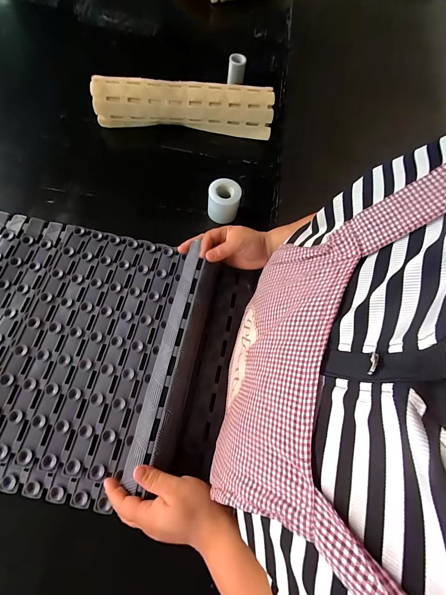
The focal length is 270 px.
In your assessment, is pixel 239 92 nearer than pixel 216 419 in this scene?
No

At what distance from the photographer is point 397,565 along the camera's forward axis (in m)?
0.136

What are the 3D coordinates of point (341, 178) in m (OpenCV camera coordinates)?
(0.318, -0.319, 0.721)

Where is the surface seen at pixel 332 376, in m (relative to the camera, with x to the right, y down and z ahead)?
(0.078, 0.057, 0.193)

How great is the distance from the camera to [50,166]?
0.597 metres

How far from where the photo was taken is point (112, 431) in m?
0.409

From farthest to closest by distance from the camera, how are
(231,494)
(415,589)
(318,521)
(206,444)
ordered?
(206,444) → (231,494) → (318,521) → (415,589)

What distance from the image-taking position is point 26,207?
1.804ft

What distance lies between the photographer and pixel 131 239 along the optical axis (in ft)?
1.745

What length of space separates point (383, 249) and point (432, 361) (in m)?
0.097

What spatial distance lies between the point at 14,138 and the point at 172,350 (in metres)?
0.612

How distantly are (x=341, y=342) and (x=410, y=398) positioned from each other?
63 mm

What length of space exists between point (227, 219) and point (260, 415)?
42.8 cm

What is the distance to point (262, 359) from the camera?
0.828 ft

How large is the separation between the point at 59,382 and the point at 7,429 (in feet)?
0.857

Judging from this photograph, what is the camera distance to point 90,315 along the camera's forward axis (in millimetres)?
264

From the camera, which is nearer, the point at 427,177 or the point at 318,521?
the point at 318,521

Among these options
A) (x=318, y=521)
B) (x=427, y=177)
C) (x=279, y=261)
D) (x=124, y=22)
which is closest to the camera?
(x=318, y=521)

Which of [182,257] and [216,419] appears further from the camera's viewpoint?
[182,257]

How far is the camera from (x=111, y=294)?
485 millimetres

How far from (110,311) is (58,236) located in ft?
1.184

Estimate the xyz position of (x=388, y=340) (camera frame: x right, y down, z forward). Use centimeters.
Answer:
(10.5, 2.7, 17.0)

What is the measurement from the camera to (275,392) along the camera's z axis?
0.222 metres
